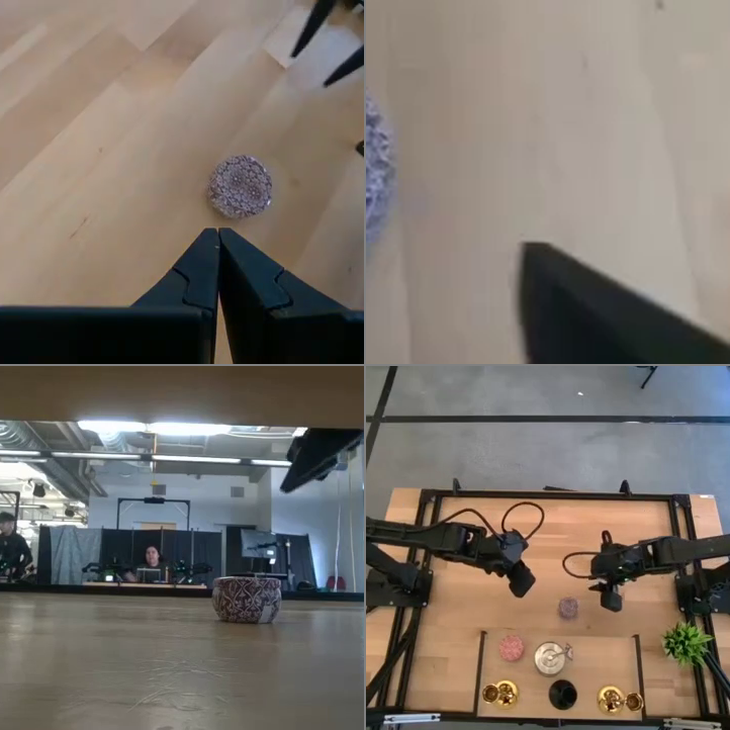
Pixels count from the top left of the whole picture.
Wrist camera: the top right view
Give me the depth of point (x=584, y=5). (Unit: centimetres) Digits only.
28.3
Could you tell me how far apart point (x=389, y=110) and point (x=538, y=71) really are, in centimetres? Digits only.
5.6
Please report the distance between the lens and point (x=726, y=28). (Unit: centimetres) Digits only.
28.8
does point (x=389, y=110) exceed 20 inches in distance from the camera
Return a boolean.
false
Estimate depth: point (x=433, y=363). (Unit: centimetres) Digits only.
24.5
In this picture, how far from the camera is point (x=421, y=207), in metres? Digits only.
0.257
